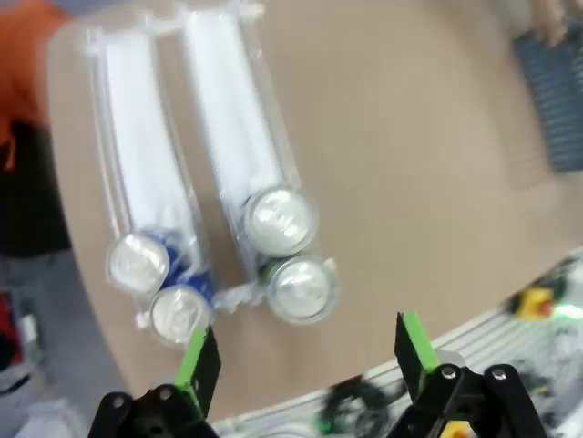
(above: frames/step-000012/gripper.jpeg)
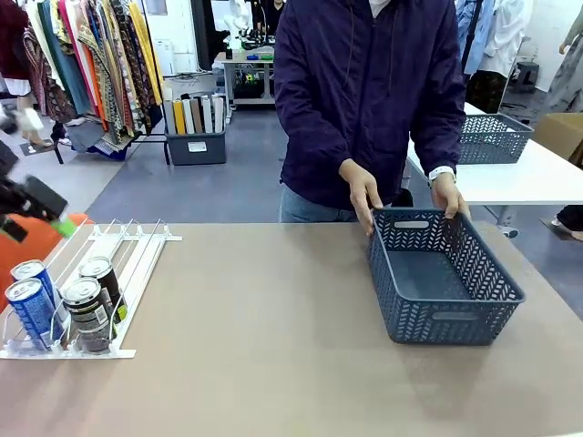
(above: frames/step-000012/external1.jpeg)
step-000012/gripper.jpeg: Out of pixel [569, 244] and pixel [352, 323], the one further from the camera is pixel [569, 244].
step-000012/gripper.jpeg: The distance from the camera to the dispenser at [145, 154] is 35.6 centimetres.
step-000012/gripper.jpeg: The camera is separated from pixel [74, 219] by 34.3 centimetres.
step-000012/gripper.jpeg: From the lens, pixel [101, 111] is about 34.2 centimetres away.
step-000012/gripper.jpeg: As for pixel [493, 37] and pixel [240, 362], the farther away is pixel [493, 37].
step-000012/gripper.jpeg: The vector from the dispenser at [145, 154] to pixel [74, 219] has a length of 12.3 centimetres.
